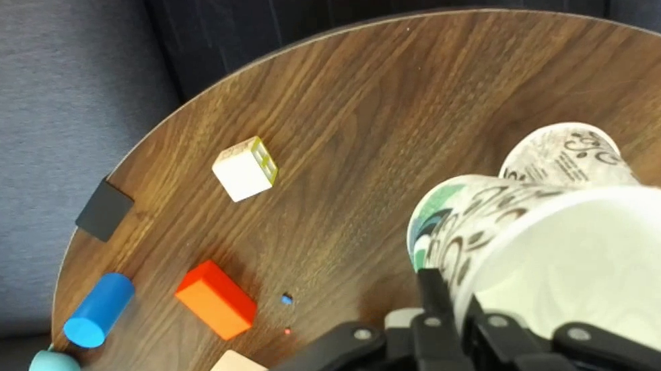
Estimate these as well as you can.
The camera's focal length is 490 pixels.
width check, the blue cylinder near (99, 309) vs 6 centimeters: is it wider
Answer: No.
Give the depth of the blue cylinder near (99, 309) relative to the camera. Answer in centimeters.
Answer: It's 38.0 centimeters away.
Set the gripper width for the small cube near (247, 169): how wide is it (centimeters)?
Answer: Probably around 3.9 centimeters.
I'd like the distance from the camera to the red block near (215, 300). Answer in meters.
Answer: It's about 0.389 meters away.
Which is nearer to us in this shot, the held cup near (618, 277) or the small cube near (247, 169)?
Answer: The held cup, it seems.
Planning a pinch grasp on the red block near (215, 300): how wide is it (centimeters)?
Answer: That'd be about 3.9 centimeters.
